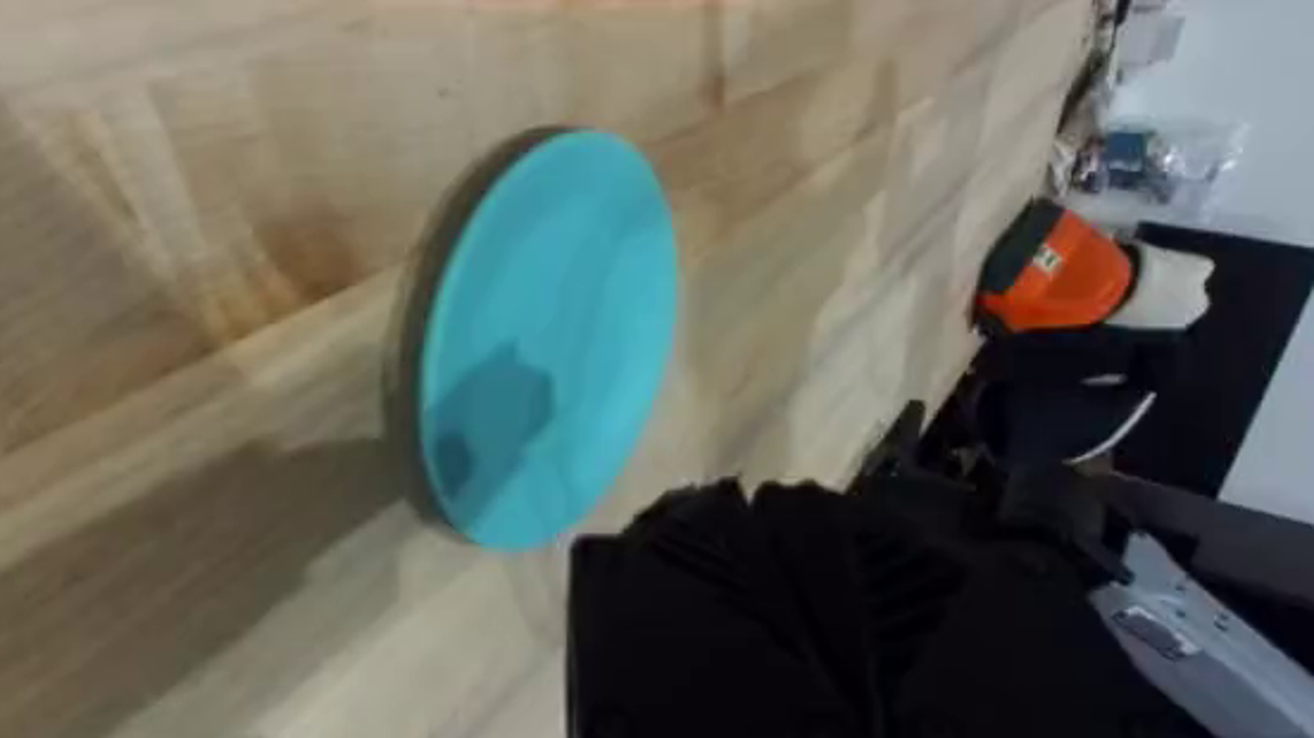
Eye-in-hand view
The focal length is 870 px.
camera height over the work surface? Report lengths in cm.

The camera is at 13.5 cm.

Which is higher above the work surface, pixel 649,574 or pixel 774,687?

Pixel 774,687 is higher.

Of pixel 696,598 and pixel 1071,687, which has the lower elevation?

It's pixel 696,598.

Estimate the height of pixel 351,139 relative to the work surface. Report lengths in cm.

Its height is 0.0 cm.

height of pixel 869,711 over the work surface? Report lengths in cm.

It's 12.0 cm up.

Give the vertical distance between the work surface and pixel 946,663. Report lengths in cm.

Its height is 12.5 cm.

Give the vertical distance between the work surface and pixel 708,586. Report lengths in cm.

It's 9.3 cm up.

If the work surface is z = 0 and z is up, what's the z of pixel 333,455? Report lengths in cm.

It's 0.0 cm up.

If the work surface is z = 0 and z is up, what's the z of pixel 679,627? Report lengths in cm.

Its height is 9.4 cm.

